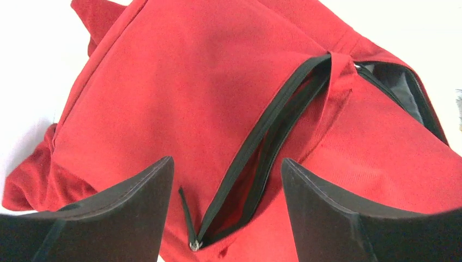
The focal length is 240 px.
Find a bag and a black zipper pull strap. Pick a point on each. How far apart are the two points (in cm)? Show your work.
Bag: pixel (233, 85), depth ≈ 18.6 cm
Black zipper pull strap: pixel (194, 245), depth ≈ 17.9 cm
Gap across the image ≈ 12.7 cm
Depth gap = 18.6 - 17.9 = 0.7 cm
Straight-line distance = √(gap across the image² + depth gap²) = √(12.7² + 0.7²) = 12.7 cm
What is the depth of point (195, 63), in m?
0.204
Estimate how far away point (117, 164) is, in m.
0.201
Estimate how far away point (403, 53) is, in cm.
28.8
